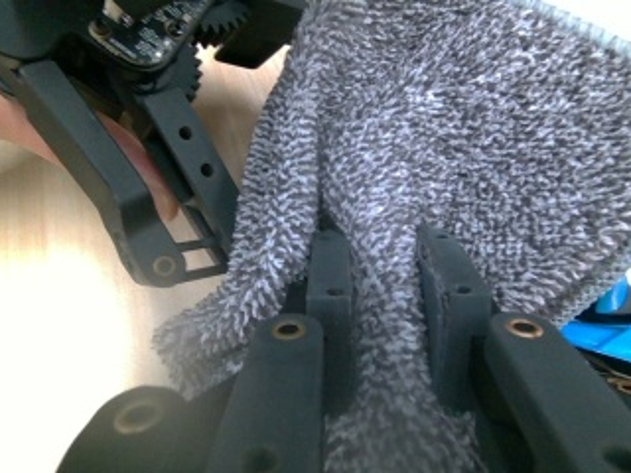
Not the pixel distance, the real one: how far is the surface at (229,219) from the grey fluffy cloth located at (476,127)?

~63 mm.

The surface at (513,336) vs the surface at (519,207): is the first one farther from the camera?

No.

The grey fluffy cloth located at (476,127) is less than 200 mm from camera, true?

Yes.

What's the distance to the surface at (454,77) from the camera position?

~108 mm.

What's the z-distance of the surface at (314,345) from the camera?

~64 mm.

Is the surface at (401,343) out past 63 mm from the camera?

Yes.

